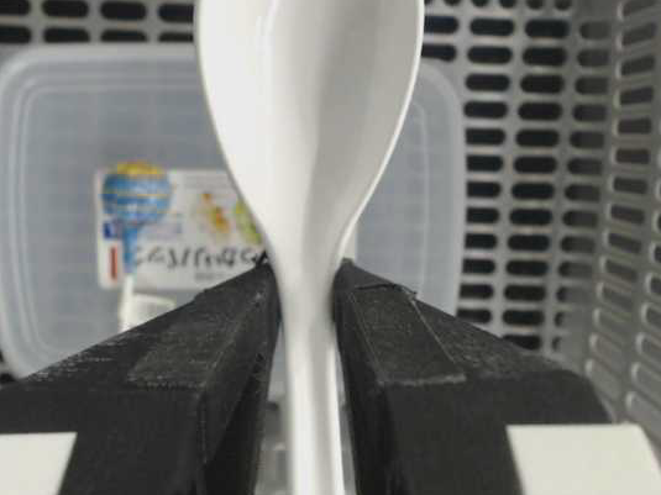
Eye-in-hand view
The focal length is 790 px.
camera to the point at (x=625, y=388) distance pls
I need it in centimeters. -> The depth is 41.1 cm.
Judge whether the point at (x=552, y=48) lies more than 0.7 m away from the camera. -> No.
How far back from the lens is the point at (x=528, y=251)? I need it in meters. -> It's 0.451 m away.
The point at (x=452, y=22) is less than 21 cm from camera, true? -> No.
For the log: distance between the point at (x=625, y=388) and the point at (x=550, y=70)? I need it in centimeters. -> Somewhere around 17.5 cm.
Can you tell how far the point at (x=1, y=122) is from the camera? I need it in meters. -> Its depth is about 0.342 m.
